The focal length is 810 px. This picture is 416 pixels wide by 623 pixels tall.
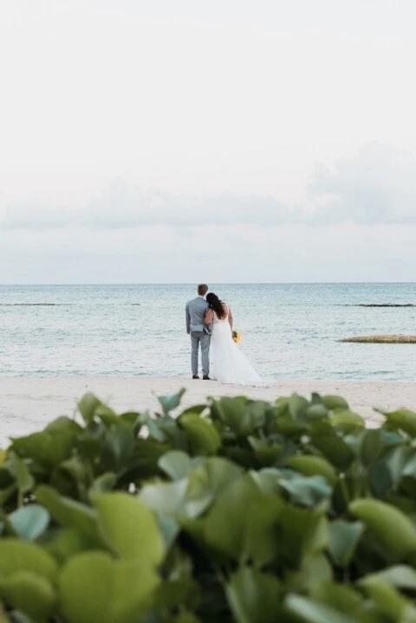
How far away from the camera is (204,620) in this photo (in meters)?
1.16

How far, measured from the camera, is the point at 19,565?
3.31 feet

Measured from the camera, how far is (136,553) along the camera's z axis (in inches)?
41.6

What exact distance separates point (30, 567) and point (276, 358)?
108 ft

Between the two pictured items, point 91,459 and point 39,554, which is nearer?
point 39,554

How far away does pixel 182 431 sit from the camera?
1.96 m

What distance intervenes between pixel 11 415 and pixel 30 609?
9.93 m

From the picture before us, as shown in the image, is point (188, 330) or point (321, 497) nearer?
point (321, 497)

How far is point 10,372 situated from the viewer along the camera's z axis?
1050 inches

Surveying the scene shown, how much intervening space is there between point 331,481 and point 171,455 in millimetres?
303

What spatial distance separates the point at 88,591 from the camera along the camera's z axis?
0.92 m

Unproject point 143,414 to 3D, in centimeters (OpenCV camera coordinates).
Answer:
(-16, 26, 203)

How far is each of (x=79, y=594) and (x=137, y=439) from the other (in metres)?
0.94

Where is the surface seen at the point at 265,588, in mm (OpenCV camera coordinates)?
(72, 345, 1010)

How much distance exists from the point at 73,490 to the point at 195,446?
0.35 m

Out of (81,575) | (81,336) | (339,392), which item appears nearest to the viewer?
(81,575)

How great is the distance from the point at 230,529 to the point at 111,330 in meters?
53.2

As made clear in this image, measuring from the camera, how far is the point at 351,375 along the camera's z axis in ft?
83.9

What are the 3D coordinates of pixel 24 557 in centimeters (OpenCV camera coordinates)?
(-23, 31, 101)

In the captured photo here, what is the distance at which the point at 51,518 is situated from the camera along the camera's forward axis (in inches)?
55.7

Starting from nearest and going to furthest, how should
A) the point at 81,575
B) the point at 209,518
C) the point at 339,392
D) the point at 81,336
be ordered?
the point at 81,575, the point at 209,518, the point at 339,392, the point at 81,336

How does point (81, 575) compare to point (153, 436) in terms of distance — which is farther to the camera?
point (153, 436)

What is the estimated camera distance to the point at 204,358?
16.7 metres
